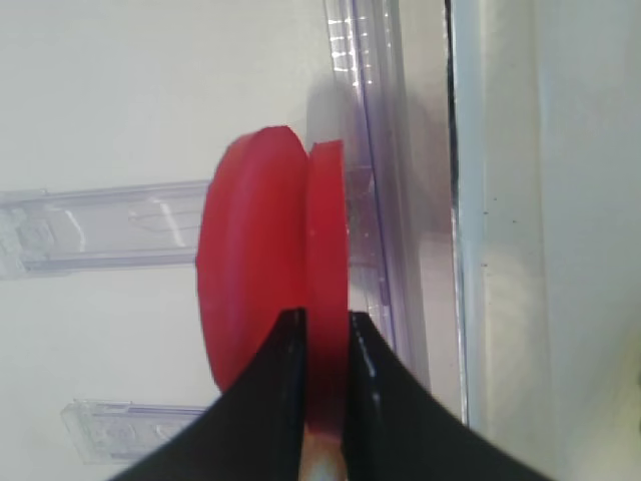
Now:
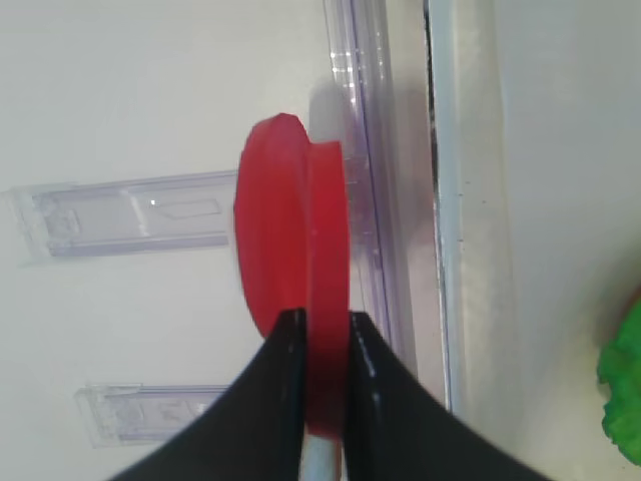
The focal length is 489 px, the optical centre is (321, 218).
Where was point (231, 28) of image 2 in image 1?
[213, 16]
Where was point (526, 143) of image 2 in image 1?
[563, 152]
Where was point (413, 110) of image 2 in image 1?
[428, 113]
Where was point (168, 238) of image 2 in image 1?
[152, 253]
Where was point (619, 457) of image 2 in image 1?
out of view
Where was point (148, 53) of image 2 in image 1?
[119, 46]
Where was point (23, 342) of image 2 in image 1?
[4, 357]
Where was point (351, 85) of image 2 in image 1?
[355, 86]
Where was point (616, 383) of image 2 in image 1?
out of view
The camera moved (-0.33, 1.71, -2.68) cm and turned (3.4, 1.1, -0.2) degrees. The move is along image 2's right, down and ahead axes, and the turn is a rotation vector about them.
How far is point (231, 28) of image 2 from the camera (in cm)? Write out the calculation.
Match in image 1: (213, 16)
Lens distortion: small
Corrected for the turn = (213, 16) rotated by (-3.4, -1.1, 0.2) degrees = (206, 48)
Shift in x = 206 − 231 = -25 px
Pixels from centre = 206 − 321 = -115 px
Depth = (focal length × move right − pixels from centre × move ahead) ÷ shift = (489 × (-0.33) − (-115) × (-2.68)) ÷ (-25) = (-161.37 − 308.2) ÷ (-25) = -469.57 ÷ (-25) = 18.8 cm
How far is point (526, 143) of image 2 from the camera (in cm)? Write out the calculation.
Match in image 1: (563, 152)
Lens distortion: small
Corrected for the turn = (563, 152) rotated by (-3.4, -1.1, 0.2) degrees = (550, 183)
Shift in y = 183 − 143 = 40 px
Pixels from centre = 183 − 218 = -35 px
Depth = (focal length × move down − pixels from centre × move ahead) ÷ shift = (489 × 1.71 − (-35) × (-2.68)) ÷ 40 = (836.19 − 93.8) ÷ 40 = 742.39 ÷ 40 = 18.6 cm
